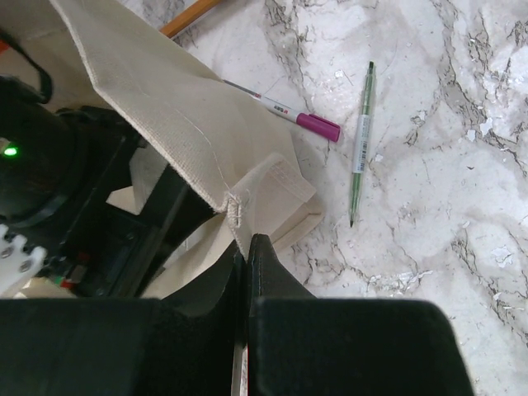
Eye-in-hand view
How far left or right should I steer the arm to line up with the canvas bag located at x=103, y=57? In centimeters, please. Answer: left: 6 cm
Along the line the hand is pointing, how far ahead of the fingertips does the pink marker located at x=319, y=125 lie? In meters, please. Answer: 0.15 m
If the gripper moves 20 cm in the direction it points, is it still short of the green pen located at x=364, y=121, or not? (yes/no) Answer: no
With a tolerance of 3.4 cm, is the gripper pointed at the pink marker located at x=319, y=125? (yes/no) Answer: no
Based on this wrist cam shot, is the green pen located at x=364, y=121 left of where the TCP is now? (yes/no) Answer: no
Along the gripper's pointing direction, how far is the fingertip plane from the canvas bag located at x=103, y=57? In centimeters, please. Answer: 5 cm
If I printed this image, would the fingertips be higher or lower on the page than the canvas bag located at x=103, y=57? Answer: lower
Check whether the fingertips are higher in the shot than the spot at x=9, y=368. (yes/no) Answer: yes
